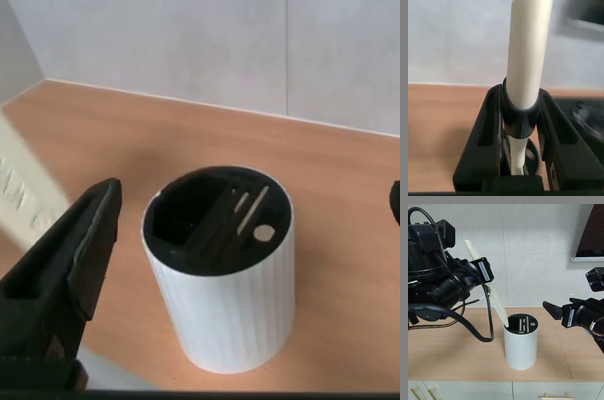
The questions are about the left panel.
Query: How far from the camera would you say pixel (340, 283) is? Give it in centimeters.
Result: around 50.5 cm
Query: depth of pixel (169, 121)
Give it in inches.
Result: around 35.1 in
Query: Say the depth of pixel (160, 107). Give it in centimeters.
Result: around 93.3 cm
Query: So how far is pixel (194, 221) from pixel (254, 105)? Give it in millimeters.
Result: around 527 mm
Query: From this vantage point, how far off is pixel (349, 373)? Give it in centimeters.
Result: around 41.4 cm
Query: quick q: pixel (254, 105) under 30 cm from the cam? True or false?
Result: false
